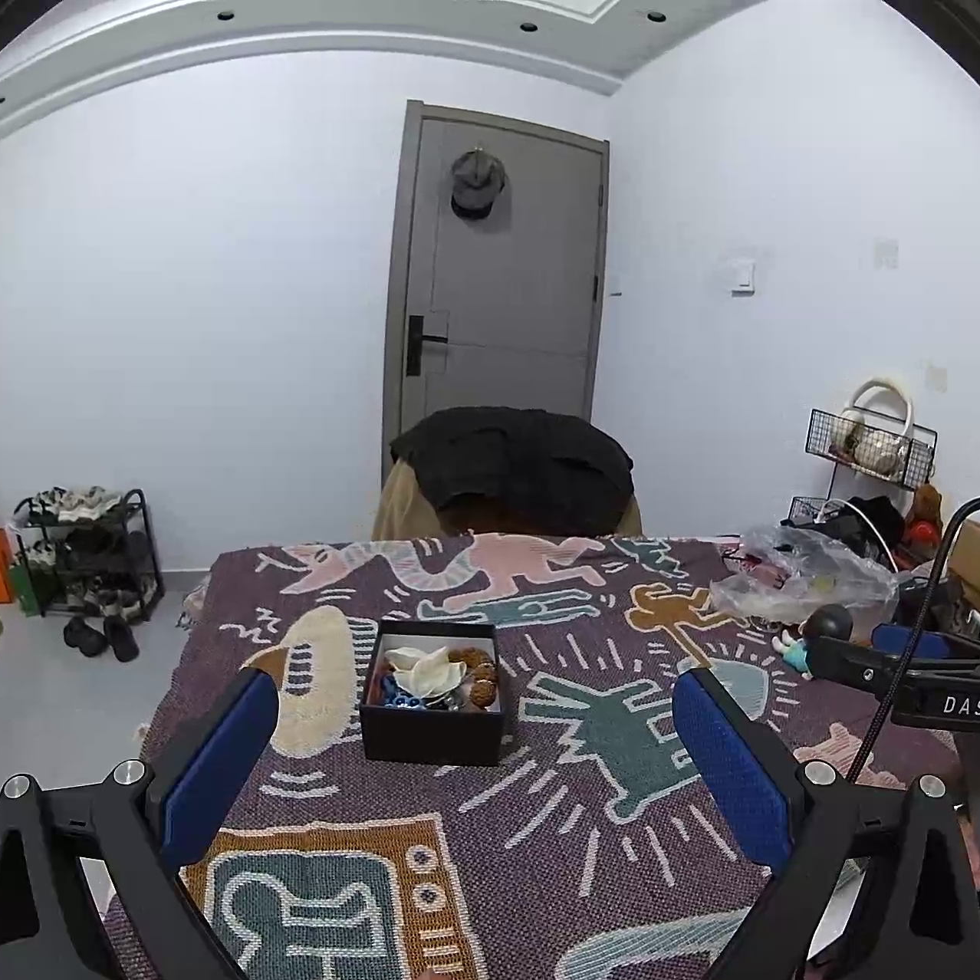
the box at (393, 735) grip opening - 4in.
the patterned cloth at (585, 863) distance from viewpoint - 10in.
